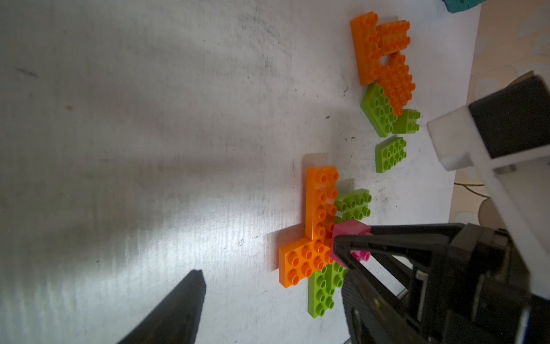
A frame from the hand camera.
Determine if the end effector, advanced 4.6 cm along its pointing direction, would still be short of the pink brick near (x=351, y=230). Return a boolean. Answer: True
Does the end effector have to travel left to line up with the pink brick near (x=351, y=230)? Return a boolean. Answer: False
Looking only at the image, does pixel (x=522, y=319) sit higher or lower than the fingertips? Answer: Lower
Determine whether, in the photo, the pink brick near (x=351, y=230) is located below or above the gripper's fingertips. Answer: Above
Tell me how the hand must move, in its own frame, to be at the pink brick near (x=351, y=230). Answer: 7.1 cm to the right / 3.6 cm down / 7.1 cm forward
